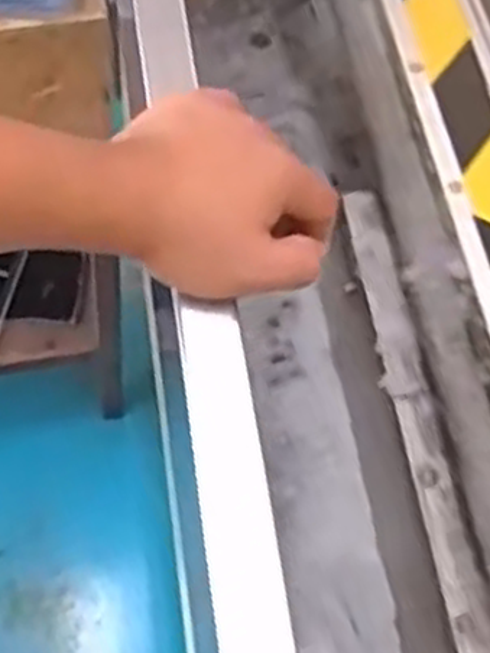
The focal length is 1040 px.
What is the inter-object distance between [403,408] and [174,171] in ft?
0.858

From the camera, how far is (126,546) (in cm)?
136.2

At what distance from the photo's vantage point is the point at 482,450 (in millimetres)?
608

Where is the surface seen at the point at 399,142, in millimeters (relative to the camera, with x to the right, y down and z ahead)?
(103, -123, 693)

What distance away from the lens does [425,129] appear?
67.3 centimetres

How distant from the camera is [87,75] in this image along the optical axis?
79.1 cm

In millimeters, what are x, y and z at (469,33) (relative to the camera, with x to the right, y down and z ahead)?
(156, -203, 715)

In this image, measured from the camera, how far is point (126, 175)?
0.442m

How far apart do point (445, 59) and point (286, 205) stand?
0.955 ft

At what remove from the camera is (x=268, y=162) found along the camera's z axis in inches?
18.15

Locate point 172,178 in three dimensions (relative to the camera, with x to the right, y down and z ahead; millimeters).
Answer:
(-31, -65, 449)

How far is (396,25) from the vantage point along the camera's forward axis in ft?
2.336

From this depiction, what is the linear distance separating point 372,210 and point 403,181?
0.034m

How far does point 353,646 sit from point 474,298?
24.3 centimetres

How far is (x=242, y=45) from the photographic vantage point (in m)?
0.934

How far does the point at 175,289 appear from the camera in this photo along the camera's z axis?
467 millimetres
